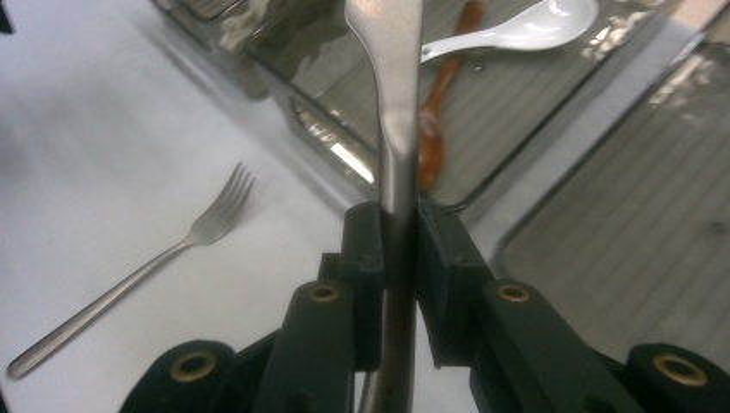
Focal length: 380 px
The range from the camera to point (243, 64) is 25.8 cm.
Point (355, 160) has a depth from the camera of 21.3 cm.
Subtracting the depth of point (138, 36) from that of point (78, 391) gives -11.5 cm.
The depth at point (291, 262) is 23.7 cm.
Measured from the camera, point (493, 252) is 22.4 cm away.
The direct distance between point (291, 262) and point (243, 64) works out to 14.1 cm.
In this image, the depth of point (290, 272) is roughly 23.4 cm.
